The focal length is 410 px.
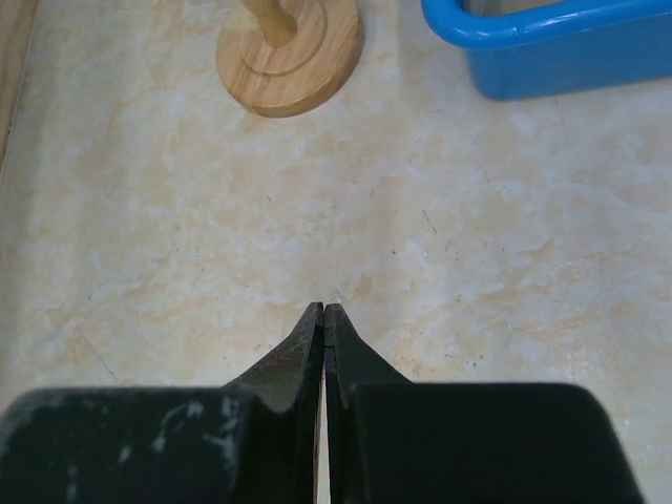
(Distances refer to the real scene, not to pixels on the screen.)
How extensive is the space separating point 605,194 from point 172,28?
0.484 metres

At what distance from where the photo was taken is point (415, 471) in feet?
0.100

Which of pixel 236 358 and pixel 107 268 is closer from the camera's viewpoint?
pixel 236 358

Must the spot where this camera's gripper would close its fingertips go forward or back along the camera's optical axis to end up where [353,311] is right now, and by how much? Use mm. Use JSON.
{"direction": "forward", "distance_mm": 200}

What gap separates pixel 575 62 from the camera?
27.8 cm

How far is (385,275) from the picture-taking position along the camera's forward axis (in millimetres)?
346

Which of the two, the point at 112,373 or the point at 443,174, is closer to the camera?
the point at 443,174

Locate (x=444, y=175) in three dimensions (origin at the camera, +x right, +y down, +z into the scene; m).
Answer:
(0.092, -0.067, 0.347)

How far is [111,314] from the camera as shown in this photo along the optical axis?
42.7 cm

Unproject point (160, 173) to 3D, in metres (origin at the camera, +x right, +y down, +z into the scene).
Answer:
(-0.190, -0.088, 0.443)

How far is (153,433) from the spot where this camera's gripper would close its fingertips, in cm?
11.8

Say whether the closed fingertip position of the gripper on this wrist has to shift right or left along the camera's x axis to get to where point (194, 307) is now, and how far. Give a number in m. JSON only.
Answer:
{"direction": "left", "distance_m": 0.133}

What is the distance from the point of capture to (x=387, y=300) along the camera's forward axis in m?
0.341

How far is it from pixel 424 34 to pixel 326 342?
0.360 m

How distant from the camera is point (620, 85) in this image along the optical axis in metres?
0.317

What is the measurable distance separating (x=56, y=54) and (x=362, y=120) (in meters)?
0.447

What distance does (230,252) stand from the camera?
39.6 centimetres

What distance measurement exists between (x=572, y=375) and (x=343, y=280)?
18.6 centimetres

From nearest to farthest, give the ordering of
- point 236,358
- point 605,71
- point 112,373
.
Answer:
point 605,71, point 236,358, point 112,373

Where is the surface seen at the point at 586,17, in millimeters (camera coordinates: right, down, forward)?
(131, -125, 213)

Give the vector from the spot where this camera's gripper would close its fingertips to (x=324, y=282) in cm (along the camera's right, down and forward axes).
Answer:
(-0.6, 0.4, 21.2)

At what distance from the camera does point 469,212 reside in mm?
335

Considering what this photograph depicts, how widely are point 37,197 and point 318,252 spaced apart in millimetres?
378

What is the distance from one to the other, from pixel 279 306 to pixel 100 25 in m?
0.449

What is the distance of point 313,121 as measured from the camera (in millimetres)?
396

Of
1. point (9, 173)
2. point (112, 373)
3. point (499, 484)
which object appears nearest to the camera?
point (499, 484)
